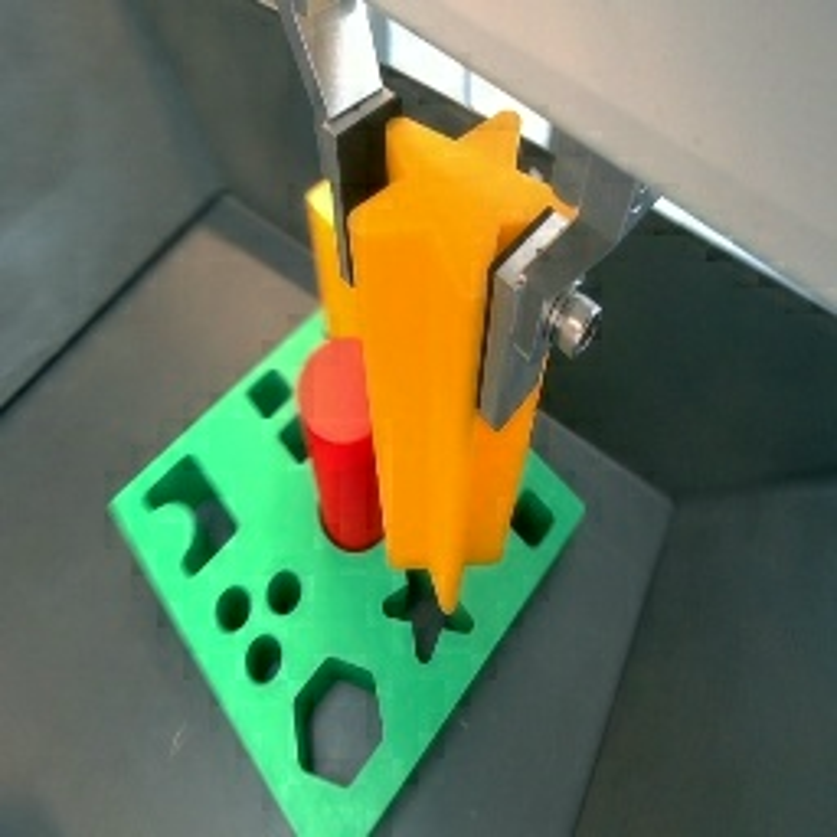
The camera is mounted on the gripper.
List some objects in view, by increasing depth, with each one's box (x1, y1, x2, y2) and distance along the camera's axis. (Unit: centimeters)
1. yellow block: [350, 114, 572, 611], 12.5 cm
2. red cylinder: [298, 340, 383, 553], 25.9 cm
3. yellow block: [307, 180, 360, 337], 35.7 cm
4. green shape sorting board: [111, 317, 582, 837], 38.3 cm

